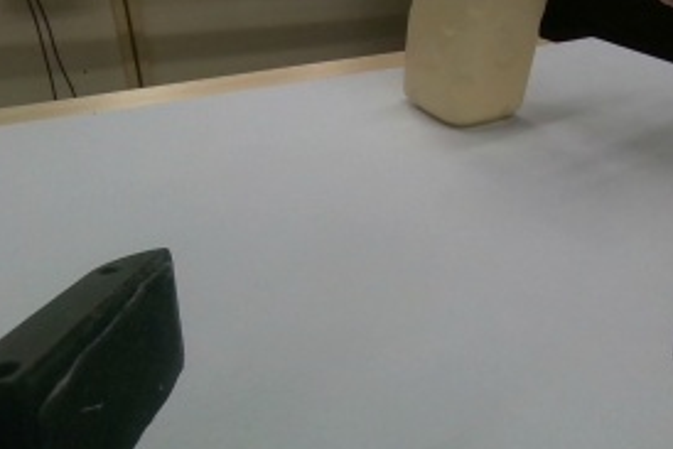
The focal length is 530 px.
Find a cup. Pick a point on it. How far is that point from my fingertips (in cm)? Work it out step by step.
Where the fingertips would meet: pixel (422, 268), depth ≈ 11.4 cm
Cup: pixel (475, 15), depth ≈ 36.5 cm
Ahead = object depth - fingertip depth = 36.5 - 11.4 = 25.1 cm
Right of the fingertips ≈ 5.8 cm
Down from the fingertips ≈ -15.7 cm
Distance = √(ahead² + right² + down²) = √(25.1² + 5.8² + (-15.7)²) = 30.2 cm
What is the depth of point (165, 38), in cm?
143.0
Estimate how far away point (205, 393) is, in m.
0.200
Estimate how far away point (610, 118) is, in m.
0.458
